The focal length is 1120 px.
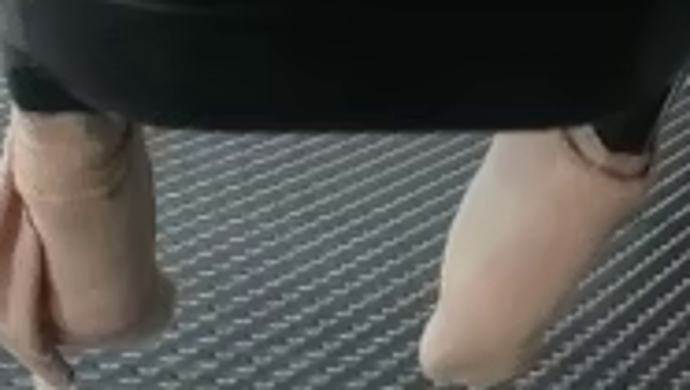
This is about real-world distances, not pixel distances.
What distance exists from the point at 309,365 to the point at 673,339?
24.8 cm

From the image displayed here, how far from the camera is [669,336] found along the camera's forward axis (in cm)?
71.8

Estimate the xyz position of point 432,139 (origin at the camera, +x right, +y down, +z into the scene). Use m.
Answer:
(0.066, -0.042, 0.872)

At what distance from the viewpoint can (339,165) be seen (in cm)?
80.0

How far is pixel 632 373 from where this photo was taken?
2.210 ft

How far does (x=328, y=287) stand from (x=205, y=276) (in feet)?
0.24

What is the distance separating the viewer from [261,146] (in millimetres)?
796

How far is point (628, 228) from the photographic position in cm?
82.7

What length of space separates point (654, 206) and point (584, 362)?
234 mm

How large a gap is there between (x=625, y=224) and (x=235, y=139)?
0.936ft

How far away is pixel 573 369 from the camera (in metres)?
0.66

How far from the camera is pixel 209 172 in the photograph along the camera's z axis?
0.75 meters

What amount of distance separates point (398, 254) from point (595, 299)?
0.13 meters

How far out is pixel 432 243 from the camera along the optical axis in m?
0.74

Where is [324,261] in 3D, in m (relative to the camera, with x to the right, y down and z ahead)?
(-0.012, 0.041, 0.690)

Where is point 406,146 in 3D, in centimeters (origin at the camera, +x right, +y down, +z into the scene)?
(4.5, -3.6, 85.2)

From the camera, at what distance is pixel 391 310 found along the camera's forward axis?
66.5 centimetres
